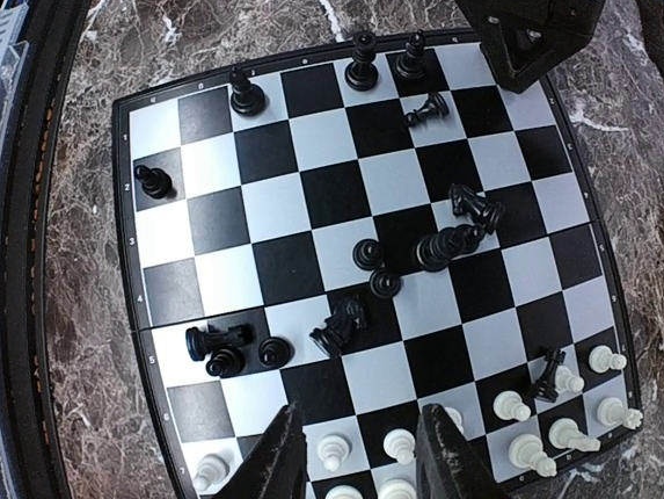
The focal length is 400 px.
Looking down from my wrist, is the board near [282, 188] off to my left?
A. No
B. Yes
B
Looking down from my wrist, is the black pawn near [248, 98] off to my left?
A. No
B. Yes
B
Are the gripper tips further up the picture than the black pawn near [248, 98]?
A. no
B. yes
A
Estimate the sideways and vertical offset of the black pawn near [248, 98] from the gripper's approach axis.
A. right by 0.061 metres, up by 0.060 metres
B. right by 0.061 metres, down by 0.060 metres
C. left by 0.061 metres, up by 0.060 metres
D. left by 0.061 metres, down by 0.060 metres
C
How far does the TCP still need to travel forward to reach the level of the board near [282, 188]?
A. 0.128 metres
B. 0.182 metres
A
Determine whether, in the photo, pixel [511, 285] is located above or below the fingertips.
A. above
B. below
A
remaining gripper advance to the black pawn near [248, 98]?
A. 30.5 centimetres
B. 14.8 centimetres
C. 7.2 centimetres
B
